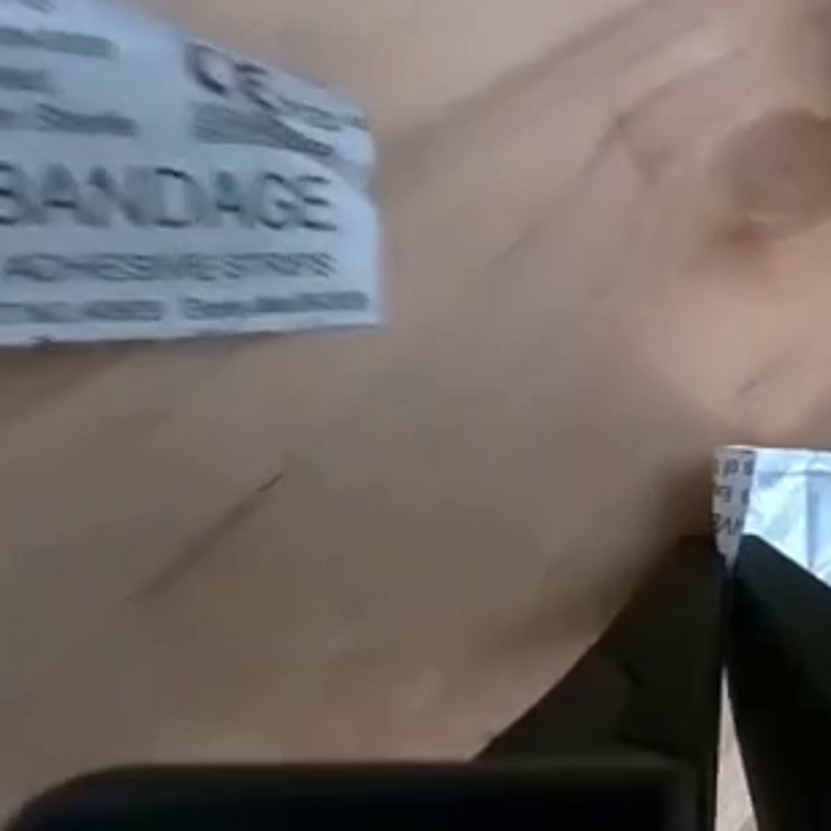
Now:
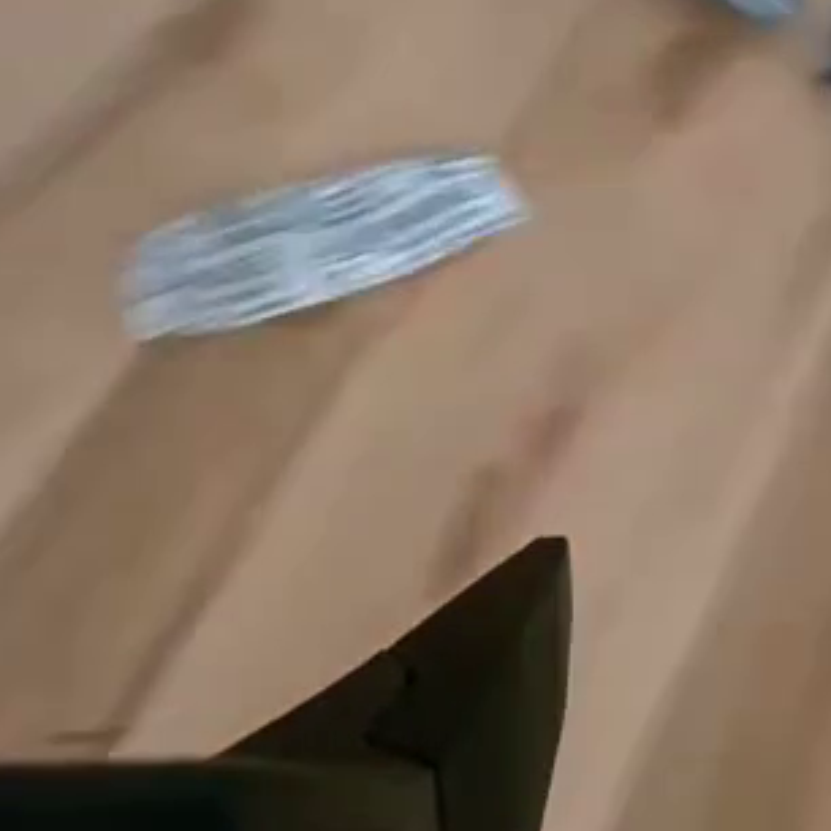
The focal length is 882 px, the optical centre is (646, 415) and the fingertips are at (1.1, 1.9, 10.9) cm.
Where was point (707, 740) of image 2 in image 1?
out of view
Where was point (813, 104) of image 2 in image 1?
out of view
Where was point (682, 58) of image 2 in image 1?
[787, 148]
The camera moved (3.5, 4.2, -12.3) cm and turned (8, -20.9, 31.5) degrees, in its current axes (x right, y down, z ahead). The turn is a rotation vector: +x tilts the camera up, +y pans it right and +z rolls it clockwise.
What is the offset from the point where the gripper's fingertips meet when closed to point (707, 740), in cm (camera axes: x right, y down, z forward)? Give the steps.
In image 1: out of view, so can't triangulate
Depth by eye ~ 17.8 cm
Right of the camera = (x - centre x) * depth / focal length = (707 - 646) * 17.8 / 882 = 1.2 cm
Down from the camera = (y - centre y) * depth / focal length = (740 - 415) * 17.8 / 882 = 6.6 cm
Offset = (right, down, depth) - fingertips = (1.2, 6.6, 17.8) - (1.1, 1.9, 10.9) = (0.1, 4.7, 6.9) cm
Would closing now pinch that exact spot? no
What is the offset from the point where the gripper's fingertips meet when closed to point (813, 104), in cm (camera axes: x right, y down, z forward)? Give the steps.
In image 1: out of view, so can't triangulate
Depth by eye ~ 23.6 cm
Right of the camera = (x - centre x) * depth / focal length = (813 - 646) * 23.6 / 882 = 4.5 cm
Down from the camera = (y - centre y) * depth / focal length = (104 - 415) * 23.6 / 882 = -8.3 cm
Offset = (right, down, depth) - fingertips = (4.5, -8.3, 23.6) - (1.1, 1.9, 10.9) = (3.4, -10.2, 12.7) cm
Would closing now pinch that exact spot? no
